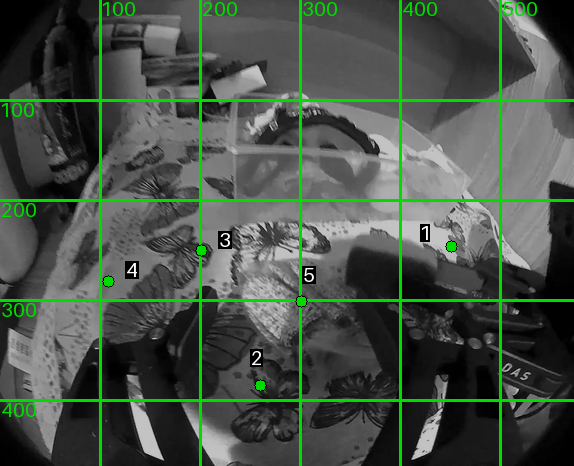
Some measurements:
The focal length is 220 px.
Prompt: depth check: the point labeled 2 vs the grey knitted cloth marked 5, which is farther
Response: the grey knitted cloth marked 5

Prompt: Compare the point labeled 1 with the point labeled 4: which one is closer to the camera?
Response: the point labeled 4

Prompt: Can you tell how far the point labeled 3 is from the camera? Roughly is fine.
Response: 16 centimeters

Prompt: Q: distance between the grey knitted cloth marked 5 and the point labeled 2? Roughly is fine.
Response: 6 centimeters

